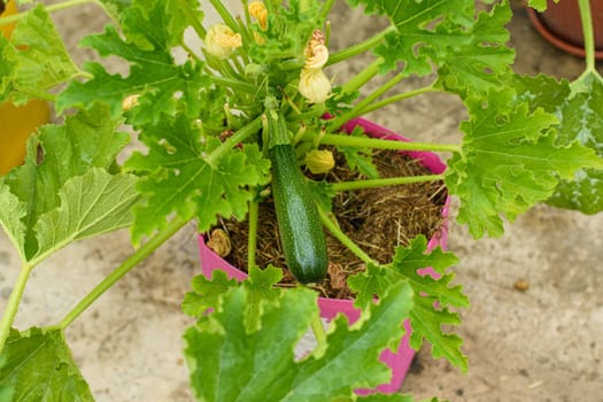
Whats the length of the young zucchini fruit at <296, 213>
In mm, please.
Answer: It comes to about 185 millimeters.
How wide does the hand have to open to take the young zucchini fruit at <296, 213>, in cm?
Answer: roughly 4.4 centimeters
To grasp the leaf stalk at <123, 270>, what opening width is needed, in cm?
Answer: The leaf stalk at <123, 270>: about 1.1 centimeters.
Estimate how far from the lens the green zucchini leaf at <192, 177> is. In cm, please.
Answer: The camera is 119.5 centimeters from the green zucchini leaf at <192, 177>.
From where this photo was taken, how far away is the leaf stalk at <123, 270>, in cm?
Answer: It's about 133.2 centimeters away.
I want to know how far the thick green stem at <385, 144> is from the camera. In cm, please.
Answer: Around 135.3 centimeters.
